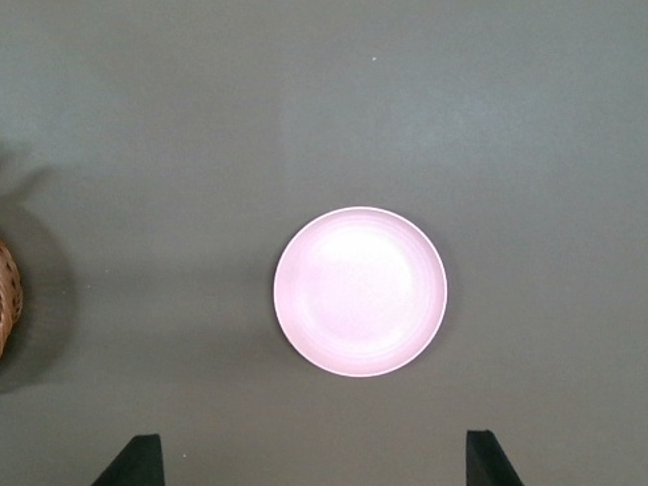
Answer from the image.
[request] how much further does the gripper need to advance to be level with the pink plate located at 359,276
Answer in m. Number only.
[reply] 0.437
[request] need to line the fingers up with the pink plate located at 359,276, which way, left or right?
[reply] right
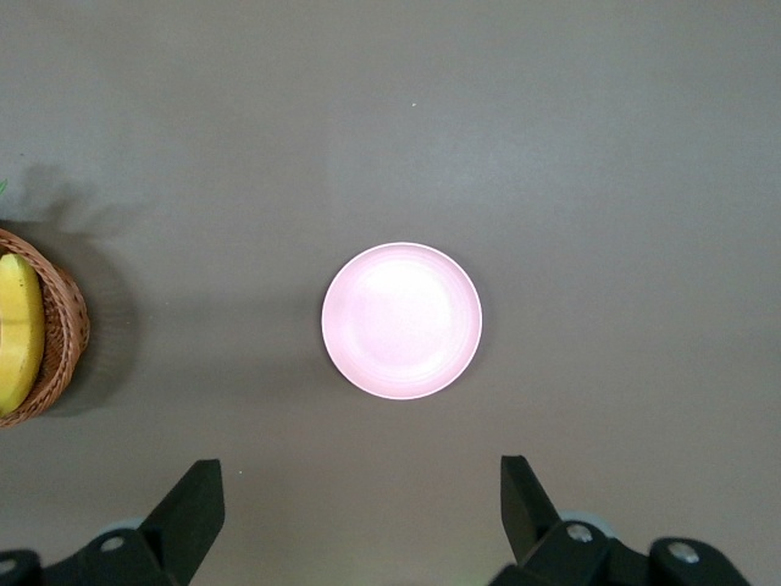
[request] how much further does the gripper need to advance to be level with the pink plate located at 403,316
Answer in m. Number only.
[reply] 0.433
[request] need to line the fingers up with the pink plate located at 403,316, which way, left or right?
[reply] right
